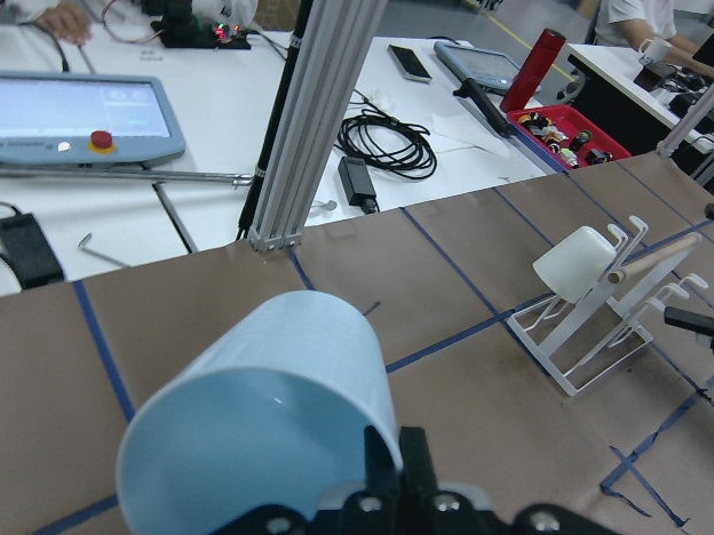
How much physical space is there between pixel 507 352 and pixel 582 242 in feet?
0.570

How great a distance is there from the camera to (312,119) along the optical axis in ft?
1.795

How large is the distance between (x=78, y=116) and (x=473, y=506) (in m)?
0.869

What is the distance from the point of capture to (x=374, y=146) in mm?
1084

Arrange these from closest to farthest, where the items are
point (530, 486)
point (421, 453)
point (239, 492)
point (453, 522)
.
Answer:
point (453, 522)
point (421, 453)
point (239, 492)
point (530, 486)

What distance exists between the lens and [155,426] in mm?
157

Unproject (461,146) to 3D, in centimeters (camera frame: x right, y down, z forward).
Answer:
(24.2, -27.9, 121.8)

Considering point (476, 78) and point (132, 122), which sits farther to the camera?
point (476, 78)

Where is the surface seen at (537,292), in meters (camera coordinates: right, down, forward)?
(0.280, 0.038, 0.821)

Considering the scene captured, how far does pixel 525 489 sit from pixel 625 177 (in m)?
0.897

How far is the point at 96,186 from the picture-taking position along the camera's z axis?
29.65 inches

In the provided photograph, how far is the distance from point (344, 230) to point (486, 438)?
0.340 meters

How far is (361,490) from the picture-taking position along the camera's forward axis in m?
0.120

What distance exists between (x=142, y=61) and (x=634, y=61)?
1.973m

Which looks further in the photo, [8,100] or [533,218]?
[533,218]

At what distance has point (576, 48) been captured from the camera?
2043mm

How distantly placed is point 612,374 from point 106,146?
79.9 centimetres

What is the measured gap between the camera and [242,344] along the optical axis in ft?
0.505

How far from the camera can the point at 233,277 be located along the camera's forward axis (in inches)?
25.02

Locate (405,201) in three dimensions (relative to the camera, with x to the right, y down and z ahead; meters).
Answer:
(0.092, -0.125, 1.003)

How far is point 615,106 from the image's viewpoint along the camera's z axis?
2014 mm

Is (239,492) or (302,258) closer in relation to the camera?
(239,492)

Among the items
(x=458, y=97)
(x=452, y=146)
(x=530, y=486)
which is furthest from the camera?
(x=458, y=97)
